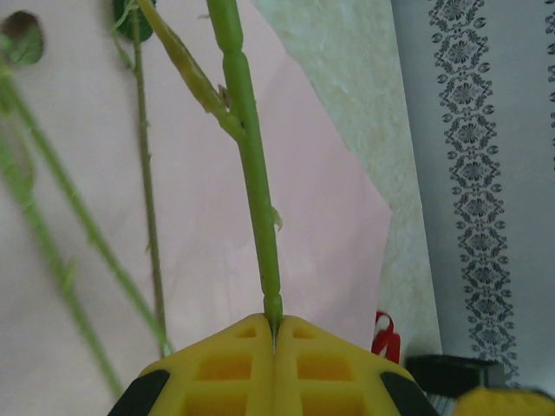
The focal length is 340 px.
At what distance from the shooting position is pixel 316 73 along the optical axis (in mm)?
348

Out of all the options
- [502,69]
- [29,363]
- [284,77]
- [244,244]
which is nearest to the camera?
[29,363]

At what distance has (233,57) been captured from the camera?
71 millimetres

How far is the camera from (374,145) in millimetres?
437

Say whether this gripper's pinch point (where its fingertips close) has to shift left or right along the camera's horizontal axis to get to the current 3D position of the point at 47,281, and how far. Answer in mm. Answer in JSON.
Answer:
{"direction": "left", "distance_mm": 113}

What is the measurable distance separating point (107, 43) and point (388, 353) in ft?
1.406

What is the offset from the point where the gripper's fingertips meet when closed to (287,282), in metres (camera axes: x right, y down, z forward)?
(0.013, 0.029, 0.209)

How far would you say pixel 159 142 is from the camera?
0.217m

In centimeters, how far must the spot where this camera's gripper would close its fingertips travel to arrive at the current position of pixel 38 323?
13.7

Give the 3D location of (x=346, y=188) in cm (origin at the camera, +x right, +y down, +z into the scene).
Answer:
(8.3, -2.5, 38.2)

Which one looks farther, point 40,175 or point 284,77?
point 284,77

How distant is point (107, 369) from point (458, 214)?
1.809 ft

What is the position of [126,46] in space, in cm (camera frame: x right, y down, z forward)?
(-8.7, -9.8, 20.2)

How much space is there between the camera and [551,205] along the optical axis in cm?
47.8

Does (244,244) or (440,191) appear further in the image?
(440,191)

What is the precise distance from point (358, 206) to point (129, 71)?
283 mm

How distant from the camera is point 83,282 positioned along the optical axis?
181mm

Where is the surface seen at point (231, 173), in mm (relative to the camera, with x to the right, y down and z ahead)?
(-31, -28, 260)

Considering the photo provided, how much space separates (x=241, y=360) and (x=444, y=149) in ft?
1.852

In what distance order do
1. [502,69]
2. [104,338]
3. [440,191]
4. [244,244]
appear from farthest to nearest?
1. [440,191]
2. [502,69]
3. [244,244]
4. [104,338]

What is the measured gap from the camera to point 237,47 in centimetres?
7.1

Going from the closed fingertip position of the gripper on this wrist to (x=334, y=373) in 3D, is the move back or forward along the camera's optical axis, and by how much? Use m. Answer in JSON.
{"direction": "back", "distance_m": 0.021}

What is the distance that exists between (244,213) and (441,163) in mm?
419

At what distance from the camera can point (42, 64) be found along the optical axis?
170 millimetres

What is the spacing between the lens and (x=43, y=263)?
168 mm

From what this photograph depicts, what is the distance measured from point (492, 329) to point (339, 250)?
40.9cm

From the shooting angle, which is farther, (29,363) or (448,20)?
(448,20)
